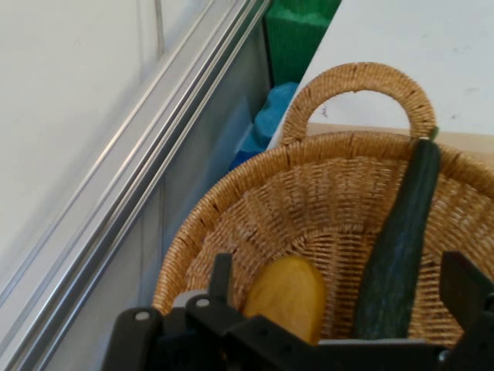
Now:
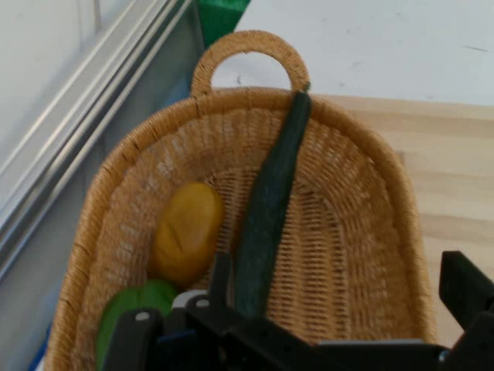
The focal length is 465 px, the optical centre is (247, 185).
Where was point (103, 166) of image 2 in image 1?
[178, 236]
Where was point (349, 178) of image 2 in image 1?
[484, 247]
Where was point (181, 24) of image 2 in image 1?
[246, 41]
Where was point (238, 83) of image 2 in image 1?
[325, 118]
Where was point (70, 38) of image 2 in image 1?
[131, 64]
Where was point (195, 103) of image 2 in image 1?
[286, 153]
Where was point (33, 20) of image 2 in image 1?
[91, 47]
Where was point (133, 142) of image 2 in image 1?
[212, 203]
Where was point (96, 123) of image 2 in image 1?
[160, 160]
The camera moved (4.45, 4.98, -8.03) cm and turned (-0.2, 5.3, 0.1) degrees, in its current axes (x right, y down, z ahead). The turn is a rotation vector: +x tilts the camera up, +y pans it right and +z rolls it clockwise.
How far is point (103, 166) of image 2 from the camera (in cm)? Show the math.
Match in image 1: (178, 236)
Lens distortion: small
With the camera's turn undone = (178, 236) rotated by (0.2, -5.3, -0.1) degrees = (133, 235)
Disparity in y = 235 − 166 = 69 px
Pixels from centre = 235 − 185 = 50 px
Depth = (focal length × move down − pixels from centre × move ahead) / disparity = (465 × 4.98 − 50 × (-8.03)) / 69 = (2315.7 − (-401.5)) / 69 = 2717.2 / 69 = 39.4 cm
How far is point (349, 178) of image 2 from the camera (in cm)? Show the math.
Match in image 1: (484, 247)
Lens distortion: small
With the camera's turn undone = (484, 247) rotated by (0.2, -5.3, -0.1) degrees = (432, 242)
Disparity in x = 432 − 349 = 83 px
Pixels from centre = 432 − 247 = 185 px
Depth = (focal length × move right − pixels from centre × move ahead) / disparity = (465 × 4.45 − 185 × (-8.03)) / 83 = (2069.25 − (-1485.55)) / 83 = 3554.8 / 83 = 42.8 cm
